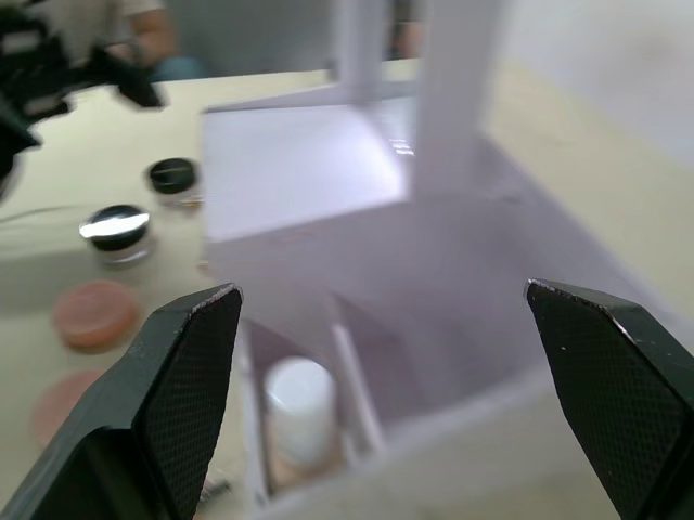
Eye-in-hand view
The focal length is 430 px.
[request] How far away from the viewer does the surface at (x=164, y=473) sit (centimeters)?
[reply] 6.1
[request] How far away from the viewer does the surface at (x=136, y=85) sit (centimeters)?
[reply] 27.5
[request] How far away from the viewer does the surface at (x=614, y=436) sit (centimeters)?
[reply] 7.1
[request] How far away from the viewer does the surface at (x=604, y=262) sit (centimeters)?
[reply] 19.0
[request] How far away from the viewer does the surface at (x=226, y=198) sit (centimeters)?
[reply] 24.0
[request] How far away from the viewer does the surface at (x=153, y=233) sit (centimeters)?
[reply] 39.7
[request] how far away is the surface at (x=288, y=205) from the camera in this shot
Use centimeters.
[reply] 23.5
